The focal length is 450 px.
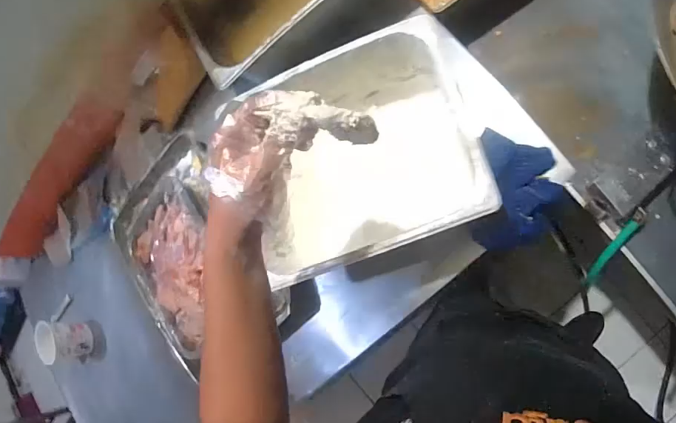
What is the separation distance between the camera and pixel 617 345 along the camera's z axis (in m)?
1.204

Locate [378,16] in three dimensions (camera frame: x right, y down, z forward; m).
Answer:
(0.051, -0.302, 0.662)

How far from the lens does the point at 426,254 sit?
645 millimetres

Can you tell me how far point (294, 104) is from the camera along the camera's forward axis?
0.347 meters

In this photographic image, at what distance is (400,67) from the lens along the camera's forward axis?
2.015 feet

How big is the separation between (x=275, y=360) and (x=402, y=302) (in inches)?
10.72

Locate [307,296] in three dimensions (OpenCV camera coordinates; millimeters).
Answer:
(-50, 130, 700)

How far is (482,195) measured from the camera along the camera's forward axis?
493mm

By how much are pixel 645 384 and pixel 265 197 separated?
1.441 meters

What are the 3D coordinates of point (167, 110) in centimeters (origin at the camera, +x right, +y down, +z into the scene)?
(-33.3, -18.1, 80.2)

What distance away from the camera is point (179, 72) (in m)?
0.780

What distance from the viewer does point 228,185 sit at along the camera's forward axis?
358mm

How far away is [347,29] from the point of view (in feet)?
2.171

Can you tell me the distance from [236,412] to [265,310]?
0.349 ft

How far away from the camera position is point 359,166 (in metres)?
0.667
